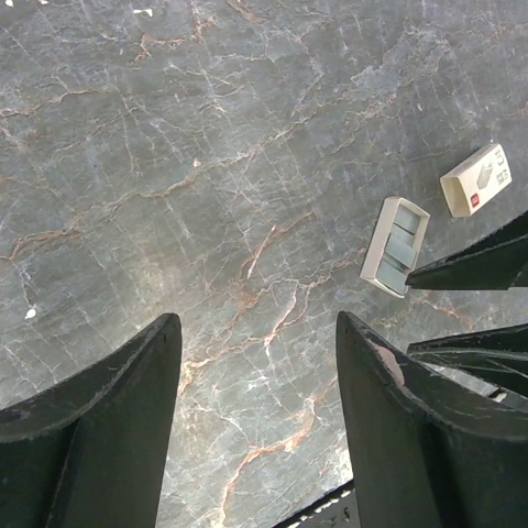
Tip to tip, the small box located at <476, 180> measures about 2.2 inches.
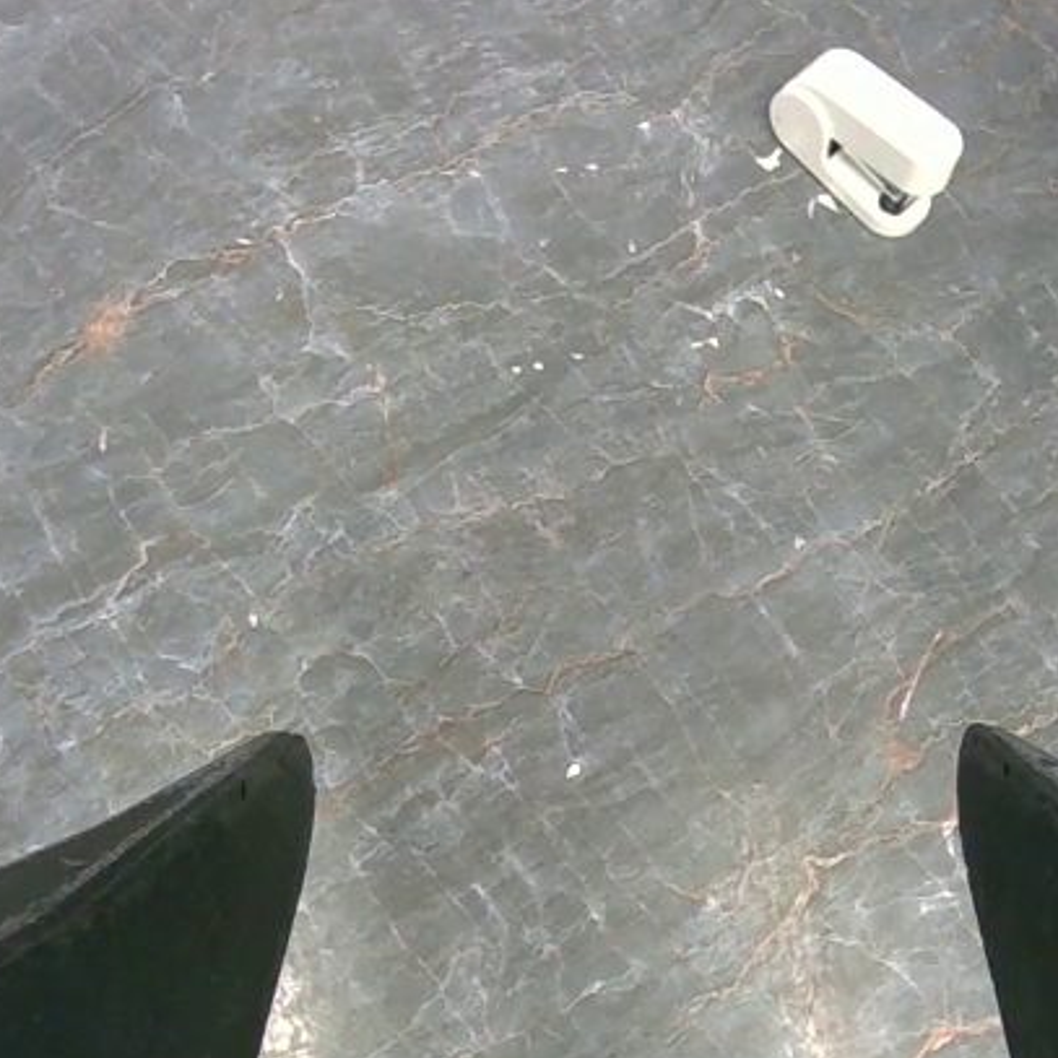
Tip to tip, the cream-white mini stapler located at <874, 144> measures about 2.4 inches.
